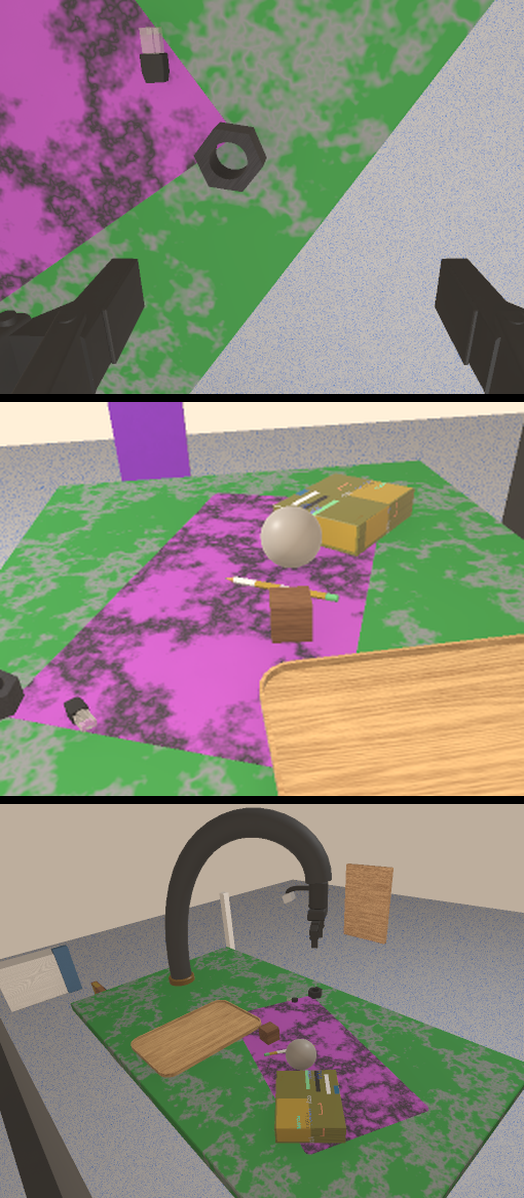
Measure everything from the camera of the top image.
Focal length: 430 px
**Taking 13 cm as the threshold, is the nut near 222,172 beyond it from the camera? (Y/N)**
Y

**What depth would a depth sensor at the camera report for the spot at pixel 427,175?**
116.6 cm or so.

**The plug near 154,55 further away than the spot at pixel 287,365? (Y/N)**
N

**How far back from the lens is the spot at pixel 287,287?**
It's about 135.4 cm away.

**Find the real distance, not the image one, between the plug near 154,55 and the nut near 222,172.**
Looks like 8.2 cm.

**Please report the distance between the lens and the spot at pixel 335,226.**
The depth is 125.7 cm.

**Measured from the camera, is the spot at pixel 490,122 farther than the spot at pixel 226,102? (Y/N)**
Y

